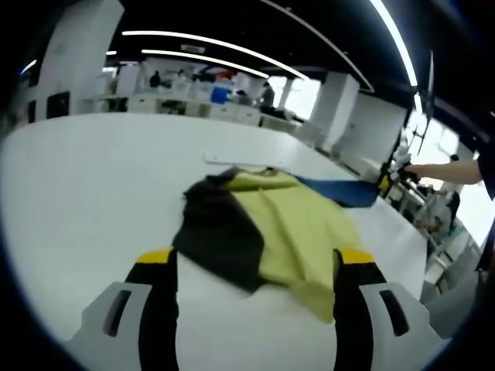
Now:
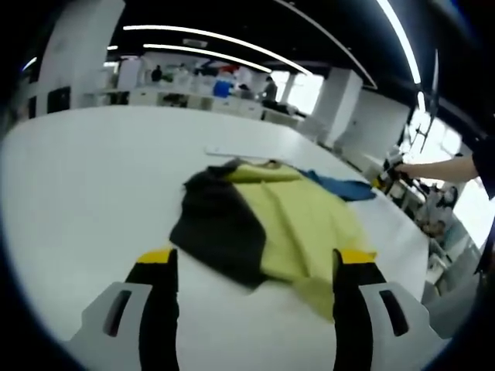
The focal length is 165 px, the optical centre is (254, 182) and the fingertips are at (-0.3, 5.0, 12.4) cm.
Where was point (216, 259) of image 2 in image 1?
[216, 264]
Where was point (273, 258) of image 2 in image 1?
[271, 263]
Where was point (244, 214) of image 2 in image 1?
[242, 221]
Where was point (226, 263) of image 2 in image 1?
[225, 268]
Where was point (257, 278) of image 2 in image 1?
[256, 282]
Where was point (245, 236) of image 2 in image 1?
[243, 243]
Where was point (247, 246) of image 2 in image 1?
[246, 252]
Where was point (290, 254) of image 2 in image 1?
[287, 259]
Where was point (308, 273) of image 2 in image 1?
[304, 277]
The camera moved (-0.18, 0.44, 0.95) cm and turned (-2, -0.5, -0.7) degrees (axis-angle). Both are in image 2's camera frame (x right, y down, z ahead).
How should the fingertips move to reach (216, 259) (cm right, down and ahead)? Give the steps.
Same point in image 1: (216, 264)
Lens distortion: too large to triangulate
Depth by eye ≈ 16.0 cm
Right of the camera ≈ -4.0 cm
Down from the camera ≈ 8.4 cm
From the fingertips = (right, down, depth) - fingertips = (-4.0, 8.4, 16.0) - (-0.3, 5.0, 12.4) = (-3.7, 3.4, 3.6) cm
Between the fingers? no
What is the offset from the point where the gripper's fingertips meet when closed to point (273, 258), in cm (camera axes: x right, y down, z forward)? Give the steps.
Same point in image 1: (271, 263)
Lens distortion: small
With the camera's turn undone = (271, 263) rotated by (2, 0.5, 0.7) degrees = (271, 256)
Disparity in x = 271 - 273 = -2 px, too small to triangulate
Depth by eye ≈ 17.6 cm
Right of the camera ≈ 2.3 cm
Down from the camera ≈ 8.9 cm
From the fingertips = (right, down, depth) - fingertips = (2.3, 8.9, 17.6) - (-0.3, 5.0, 12.4) = (2.6, 3.9, 5.2) cm
Between the fingers? no
